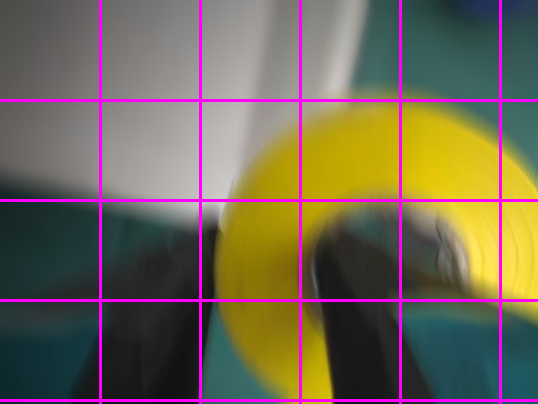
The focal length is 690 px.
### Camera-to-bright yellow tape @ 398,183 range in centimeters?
13.4

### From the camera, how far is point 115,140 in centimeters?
35.1

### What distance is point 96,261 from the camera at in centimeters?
36.6

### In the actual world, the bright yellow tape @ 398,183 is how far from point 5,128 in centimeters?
26.3

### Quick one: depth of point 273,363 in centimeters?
14.7

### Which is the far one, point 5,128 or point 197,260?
point 5,128

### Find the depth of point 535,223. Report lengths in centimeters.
13.4

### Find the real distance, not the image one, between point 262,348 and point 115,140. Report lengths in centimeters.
22.8

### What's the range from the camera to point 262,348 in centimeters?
14.6

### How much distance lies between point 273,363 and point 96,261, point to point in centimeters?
23.8

